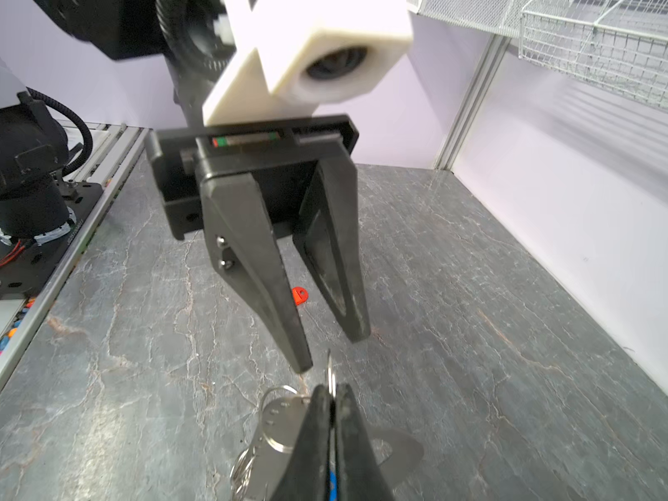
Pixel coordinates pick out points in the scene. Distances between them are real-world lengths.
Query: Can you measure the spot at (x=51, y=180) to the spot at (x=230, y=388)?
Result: Straight-line distance, the spot at (x=51, y=180) to the spot at (x=230, y=388): 305 millimetres.
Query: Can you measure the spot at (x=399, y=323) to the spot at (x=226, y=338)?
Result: Straight-line distance, the spot at (x=399, y=323) to the spot at (x=226, y=338): 206 millimetres.
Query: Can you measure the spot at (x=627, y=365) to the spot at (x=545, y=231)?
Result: Straight-line distance, the spot at (x=627, y=365) to the spot at (x=545, y=231): 232 millimetres.
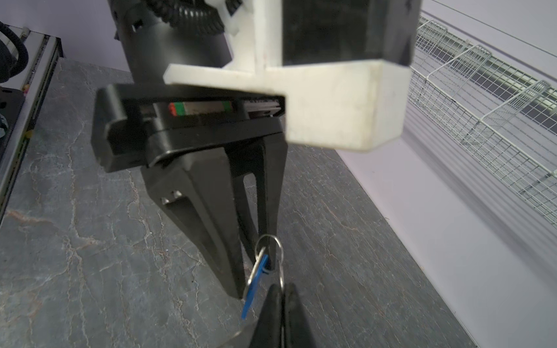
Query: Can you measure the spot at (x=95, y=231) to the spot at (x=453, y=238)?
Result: Straight-line distance, the spot at (x=95, y=231) to the spot at (x=453, y=238): 688 millimetres.
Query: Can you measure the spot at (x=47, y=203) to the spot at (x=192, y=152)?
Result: Straight-line distance, the spot at (x=47, y=203) to the spot at (x=192, y=152): 327 millimetres.
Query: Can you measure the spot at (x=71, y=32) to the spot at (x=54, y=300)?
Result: Straight-line distance, the spot at (x=71, y=32) to the spot at (x=54, y=300): 569 millimetres.
